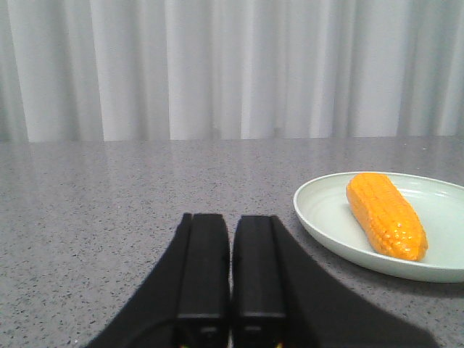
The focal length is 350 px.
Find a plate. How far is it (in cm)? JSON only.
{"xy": [321, 203], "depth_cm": 39.3}
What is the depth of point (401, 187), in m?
0.416
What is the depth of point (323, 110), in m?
0.710
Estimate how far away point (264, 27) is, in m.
0.672
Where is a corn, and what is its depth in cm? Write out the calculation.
Location: (387, 217)
Edge pixels: (364, 231), (410, 204)
Apparent size = √((410 − 364)² + (231 − 204)²) = 53 px
True size ≈ 4.6 cm
Distance from the camera = focal length × true size ÷ apparent size = 350 × 4.6 ÷ 53 = 30.4 cm
